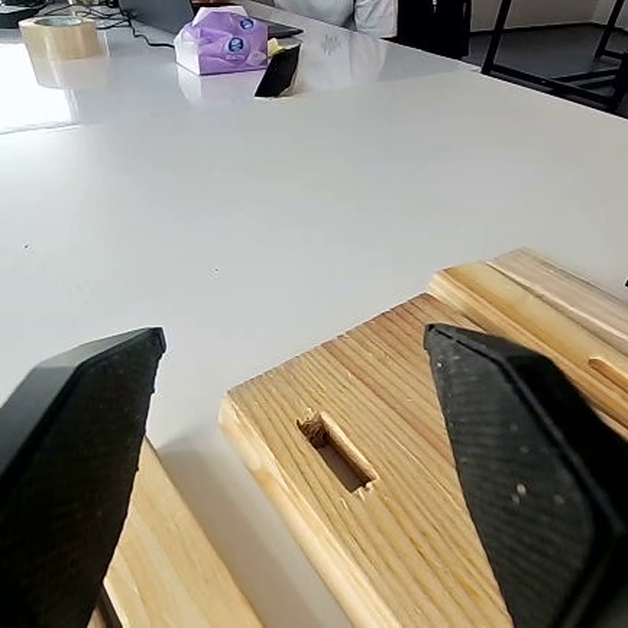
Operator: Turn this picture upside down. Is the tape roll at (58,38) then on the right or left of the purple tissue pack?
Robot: right
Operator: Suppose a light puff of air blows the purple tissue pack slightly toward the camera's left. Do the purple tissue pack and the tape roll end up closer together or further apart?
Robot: closer together
